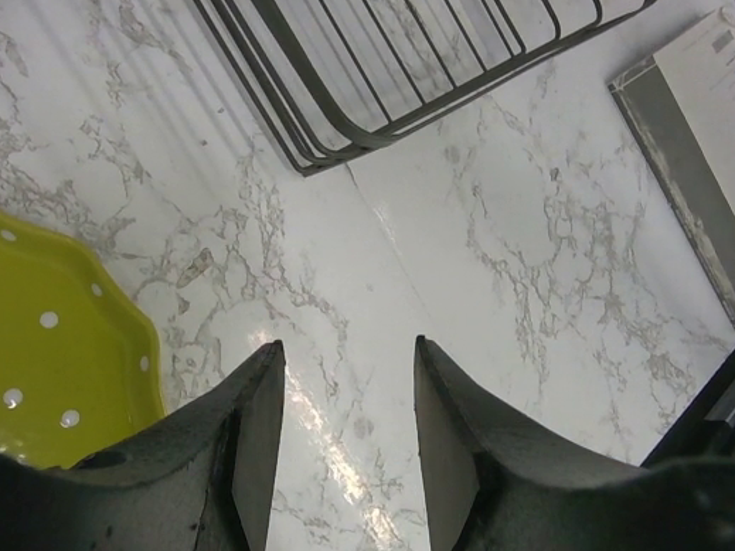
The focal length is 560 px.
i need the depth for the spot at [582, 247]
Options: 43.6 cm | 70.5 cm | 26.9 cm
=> 43.6 cm
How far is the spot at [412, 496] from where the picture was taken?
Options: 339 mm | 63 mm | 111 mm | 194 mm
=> 339 mm
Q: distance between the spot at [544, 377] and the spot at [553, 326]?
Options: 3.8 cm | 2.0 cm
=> 3.8 cm
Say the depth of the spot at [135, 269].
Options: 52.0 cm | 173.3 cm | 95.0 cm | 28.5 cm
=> 28.5 cm
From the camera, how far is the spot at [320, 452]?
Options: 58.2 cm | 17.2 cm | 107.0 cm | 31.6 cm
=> 31.6 cm
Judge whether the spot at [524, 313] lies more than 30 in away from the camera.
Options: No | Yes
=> No
